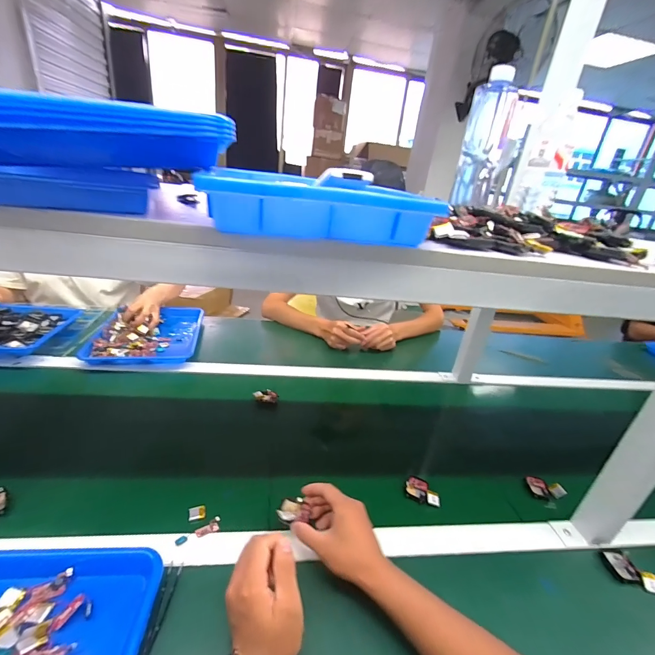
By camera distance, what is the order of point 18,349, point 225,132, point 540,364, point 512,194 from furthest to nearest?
point 540,364
point 18,349
point 512,194
point 225,132

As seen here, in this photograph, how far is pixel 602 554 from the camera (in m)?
0.483

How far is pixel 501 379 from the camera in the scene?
2.896 feet

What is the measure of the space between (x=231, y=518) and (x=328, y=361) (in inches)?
21.93

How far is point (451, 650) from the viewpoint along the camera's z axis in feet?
1.088

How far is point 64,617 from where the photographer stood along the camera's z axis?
35.7 cm

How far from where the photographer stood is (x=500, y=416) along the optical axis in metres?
0.914

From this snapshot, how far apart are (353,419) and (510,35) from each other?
2187 mm

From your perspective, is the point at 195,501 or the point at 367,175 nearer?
the point at 367,175

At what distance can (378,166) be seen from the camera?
3.089 ft

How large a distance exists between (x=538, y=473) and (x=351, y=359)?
0.586 m

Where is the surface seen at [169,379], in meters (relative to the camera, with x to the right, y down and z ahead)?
(-0.384, 0.126, 0.819)

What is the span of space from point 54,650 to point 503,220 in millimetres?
638

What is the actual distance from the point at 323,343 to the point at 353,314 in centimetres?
24.3

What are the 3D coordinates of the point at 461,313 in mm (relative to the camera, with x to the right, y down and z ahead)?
(428, -44, 1070)

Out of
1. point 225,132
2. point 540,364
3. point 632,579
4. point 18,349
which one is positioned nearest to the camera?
point 225,132

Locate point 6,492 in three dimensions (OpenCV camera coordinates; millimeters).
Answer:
(-452, 233, 472)

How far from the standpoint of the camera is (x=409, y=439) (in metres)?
1.086

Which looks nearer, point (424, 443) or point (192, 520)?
point (192, 520)

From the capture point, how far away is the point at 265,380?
1027 mm

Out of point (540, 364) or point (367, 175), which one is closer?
point (367, 175)

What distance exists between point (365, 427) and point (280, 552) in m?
0.837

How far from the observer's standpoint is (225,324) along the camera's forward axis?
104.0 centimetres
